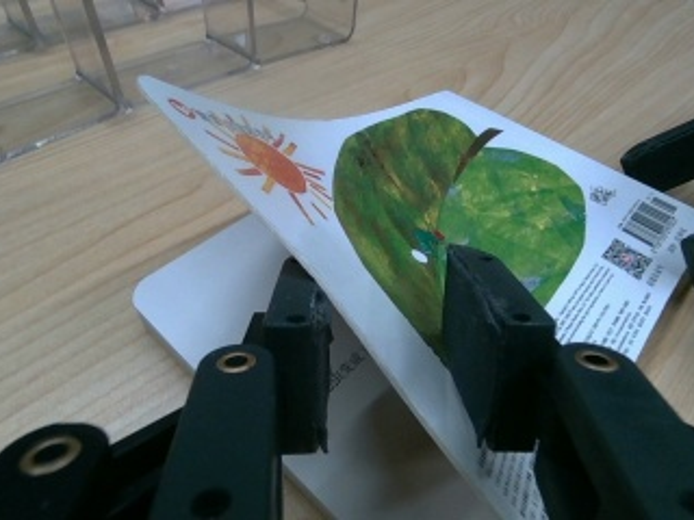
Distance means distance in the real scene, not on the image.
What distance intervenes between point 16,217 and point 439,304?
167 millimetres

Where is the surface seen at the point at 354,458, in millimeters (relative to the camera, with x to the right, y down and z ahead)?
(2, 45, 105)

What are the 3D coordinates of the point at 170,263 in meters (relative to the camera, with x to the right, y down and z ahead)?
(-0.061, 0.001, 0.162)

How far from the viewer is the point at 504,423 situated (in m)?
0.077

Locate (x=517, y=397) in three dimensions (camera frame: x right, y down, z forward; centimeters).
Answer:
(2.7, 2.2, 7.5)

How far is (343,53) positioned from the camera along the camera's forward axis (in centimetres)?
29.6

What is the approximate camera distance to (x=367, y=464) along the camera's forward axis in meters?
0.104

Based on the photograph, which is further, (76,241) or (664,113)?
(664,113)

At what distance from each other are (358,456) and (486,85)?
244mm

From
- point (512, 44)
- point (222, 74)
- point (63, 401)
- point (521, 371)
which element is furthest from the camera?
point (512, 44)

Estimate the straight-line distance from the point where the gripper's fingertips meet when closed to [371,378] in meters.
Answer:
0.029

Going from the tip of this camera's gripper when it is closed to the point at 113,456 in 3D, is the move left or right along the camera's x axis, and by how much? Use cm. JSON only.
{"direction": "left", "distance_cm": 3.9}

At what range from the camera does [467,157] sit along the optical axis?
191mm

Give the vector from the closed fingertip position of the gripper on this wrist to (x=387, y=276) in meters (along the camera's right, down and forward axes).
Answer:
(0.002, -0.002, 0.008)

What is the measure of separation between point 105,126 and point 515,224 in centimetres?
19.4

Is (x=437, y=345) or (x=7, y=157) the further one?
(x=7, y=157)

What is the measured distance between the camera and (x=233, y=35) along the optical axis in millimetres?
266

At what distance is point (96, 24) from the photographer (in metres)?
0.196

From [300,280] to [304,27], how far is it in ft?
0.887

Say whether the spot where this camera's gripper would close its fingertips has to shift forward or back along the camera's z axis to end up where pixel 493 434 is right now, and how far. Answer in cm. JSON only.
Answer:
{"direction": "back", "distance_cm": 3.5}

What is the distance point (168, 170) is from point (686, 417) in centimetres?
21.4

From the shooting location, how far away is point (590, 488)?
6.2cm

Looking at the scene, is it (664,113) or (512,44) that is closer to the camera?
(664,113)

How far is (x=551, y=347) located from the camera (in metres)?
0.073

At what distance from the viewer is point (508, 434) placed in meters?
0.077

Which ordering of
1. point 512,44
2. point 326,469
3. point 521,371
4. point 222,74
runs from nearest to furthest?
point 521,371, point 326,469, point 222,74, point 512,44

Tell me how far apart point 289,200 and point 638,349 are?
0.365 feet
